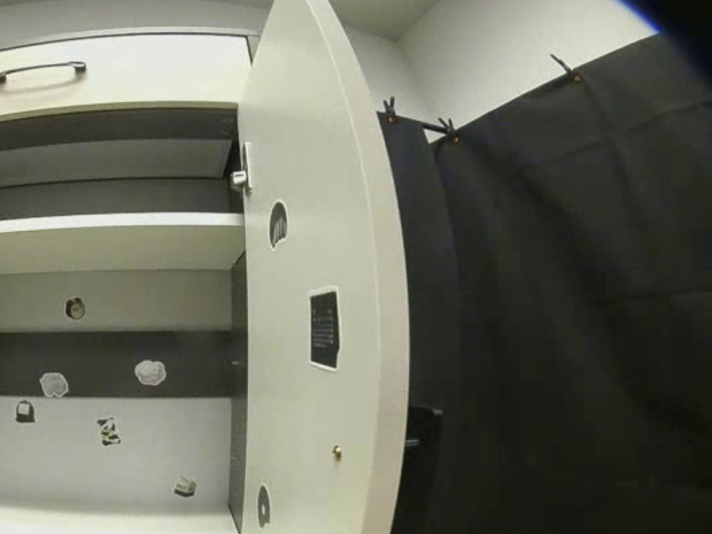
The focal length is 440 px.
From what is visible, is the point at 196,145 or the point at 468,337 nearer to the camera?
the point at 196,145

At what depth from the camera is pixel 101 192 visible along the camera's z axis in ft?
1.114

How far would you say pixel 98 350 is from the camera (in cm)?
31.1

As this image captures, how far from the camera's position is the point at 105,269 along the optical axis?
325 millimetres

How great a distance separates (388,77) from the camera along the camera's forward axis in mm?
1122

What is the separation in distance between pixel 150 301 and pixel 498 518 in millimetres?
512

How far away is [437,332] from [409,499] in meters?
0.240

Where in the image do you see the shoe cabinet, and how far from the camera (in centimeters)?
[75,254], 27.2 centimeters

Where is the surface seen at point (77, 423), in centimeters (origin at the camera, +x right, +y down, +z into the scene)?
(-23.3, 15.1, 28.6)

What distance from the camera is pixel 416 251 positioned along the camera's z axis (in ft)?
1.865

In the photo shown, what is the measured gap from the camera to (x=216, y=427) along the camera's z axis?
34.2 centimetres

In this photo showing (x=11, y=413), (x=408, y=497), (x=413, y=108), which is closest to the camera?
(x=11, y=413)

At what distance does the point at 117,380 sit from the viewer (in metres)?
0.313

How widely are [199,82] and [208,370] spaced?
0.883 ft

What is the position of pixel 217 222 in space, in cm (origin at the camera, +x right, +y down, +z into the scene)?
(-8.4, -3.3, 25.9)

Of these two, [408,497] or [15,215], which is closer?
[15,215]

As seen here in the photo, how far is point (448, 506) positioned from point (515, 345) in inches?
10.00

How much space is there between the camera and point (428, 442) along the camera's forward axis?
510 millimetres
